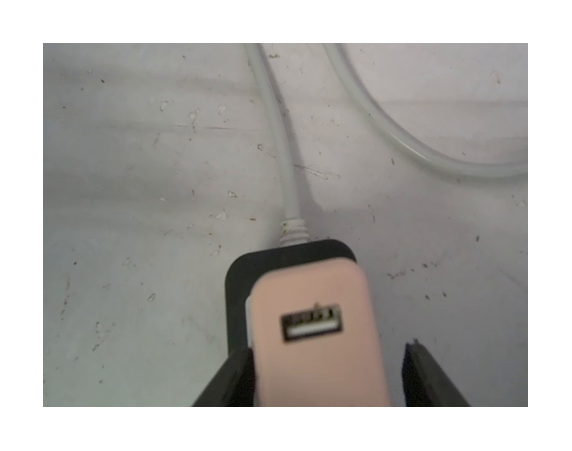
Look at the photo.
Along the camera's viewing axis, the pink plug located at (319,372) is 0.061 m out.
